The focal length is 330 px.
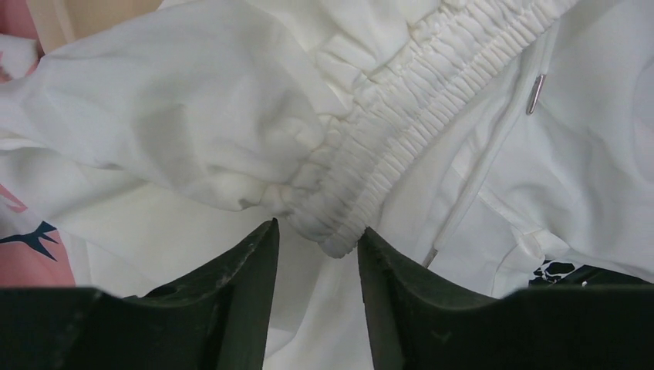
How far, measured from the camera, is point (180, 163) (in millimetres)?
134

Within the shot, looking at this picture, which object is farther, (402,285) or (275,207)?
(275,207)

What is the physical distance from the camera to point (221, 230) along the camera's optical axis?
0.19 meters

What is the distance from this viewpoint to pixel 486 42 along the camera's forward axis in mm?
123

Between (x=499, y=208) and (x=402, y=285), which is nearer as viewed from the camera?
(x=402, y=285)

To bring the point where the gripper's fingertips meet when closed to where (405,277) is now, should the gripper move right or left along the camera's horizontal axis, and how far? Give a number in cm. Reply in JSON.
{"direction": "right", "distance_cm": 2.4}

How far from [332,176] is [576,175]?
5.24 inches

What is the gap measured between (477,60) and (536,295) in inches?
4.54

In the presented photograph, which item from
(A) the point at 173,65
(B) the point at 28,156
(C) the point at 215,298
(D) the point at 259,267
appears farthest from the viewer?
(B) the point at 28,156

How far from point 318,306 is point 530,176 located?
147mm

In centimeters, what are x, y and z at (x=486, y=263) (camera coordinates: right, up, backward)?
(10.0, -4.5, -20.0)

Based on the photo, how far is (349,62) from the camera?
0.13 meters

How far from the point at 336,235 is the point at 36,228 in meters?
0.19

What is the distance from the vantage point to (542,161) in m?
0.17

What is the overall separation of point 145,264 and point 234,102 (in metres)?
0.11

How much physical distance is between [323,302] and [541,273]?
0.501ft

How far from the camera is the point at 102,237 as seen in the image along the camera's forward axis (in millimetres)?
169

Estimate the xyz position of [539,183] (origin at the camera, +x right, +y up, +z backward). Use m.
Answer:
(0.115, 0.002, -0.174)

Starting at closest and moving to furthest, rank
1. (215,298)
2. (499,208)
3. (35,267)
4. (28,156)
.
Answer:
(215,298)
(28,156)
(499,208)
(35,267)

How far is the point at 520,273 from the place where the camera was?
21.5 centimetres

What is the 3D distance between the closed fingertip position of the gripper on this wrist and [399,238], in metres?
0.05

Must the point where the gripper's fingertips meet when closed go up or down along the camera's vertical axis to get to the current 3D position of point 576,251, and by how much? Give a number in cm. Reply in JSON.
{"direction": "down", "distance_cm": 2.0}

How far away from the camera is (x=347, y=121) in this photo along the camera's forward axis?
0.13 meters

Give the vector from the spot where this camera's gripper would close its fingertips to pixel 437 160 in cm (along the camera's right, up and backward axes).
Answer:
(5.9, 3.1, -1.1)

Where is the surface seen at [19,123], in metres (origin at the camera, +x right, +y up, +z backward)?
(-0.117, 0.025, -0.127)

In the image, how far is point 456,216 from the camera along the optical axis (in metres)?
0.18

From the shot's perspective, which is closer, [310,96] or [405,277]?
[405,277]
